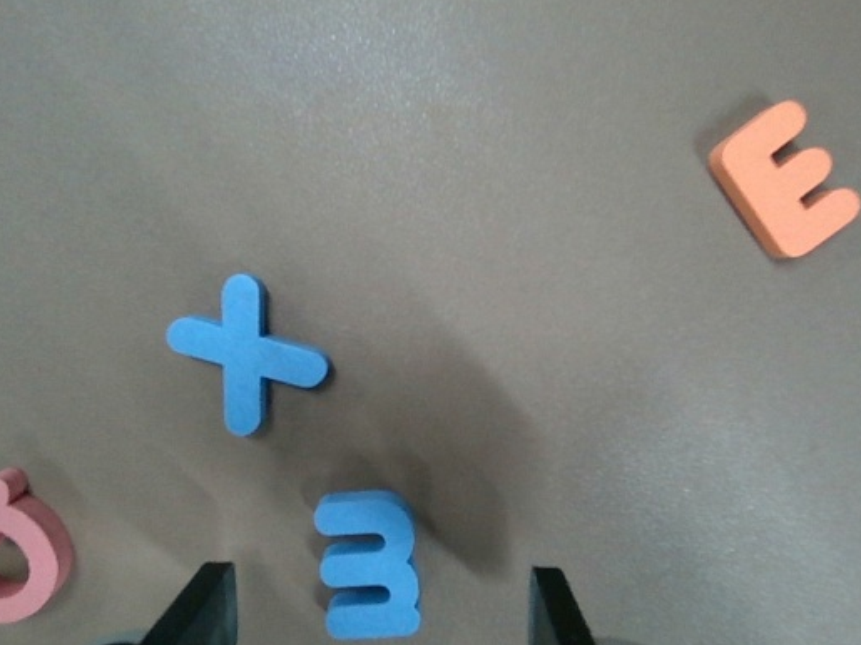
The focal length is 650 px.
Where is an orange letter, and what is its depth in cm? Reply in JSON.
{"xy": [764, 189], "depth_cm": 14.5}
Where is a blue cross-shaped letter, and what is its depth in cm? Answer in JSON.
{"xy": [253, 358], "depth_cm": 15.2}
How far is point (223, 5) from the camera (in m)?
0.145
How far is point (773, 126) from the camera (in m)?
0.143
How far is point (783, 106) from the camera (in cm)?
14.2
